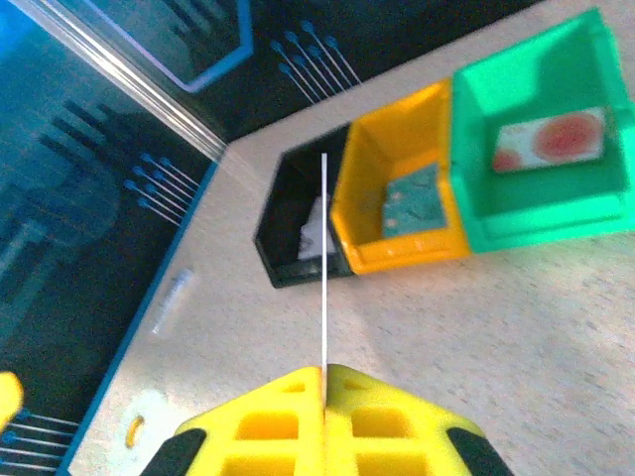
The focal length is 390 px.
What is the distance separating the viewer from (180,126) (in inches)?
35.14

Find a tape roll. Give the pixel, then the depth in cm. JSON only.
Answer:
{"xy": [140, 427], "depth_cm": 53.8}

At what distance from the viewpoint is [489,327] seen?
311mm

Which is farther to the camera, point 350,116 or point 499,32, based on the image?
point 350,116

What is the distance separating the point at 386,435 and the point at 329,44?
2.148ft

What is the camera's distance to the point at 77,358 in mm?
715

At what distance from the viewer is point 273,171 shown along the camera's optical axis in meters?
0.703

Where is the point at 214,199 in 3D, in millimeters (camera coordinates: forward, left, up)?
(809, 217, 88)

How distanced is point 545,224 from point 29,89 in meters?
0.847

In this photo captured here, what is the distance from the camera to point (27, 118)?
2.264ft

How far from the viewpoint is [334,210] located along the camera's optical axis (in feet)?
1.267

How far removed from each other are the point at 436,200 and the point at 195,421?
368mm

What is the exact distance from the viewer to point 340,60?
64.2 cm

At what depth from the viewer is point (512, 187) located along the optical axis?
1.170 feet

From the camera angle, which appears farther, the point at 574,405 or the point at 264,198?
the point at 264,198

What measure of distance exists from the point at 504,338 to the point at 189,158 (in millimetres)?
814

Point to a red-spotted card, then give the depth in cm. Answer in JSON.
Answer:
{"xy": [551, 142], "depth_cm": 34.4}

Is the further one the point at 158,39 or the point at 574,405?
the point at 158,39

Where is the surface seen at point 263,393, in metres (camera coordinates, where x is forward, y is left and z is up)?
(0.075, 0.011, -0.029)
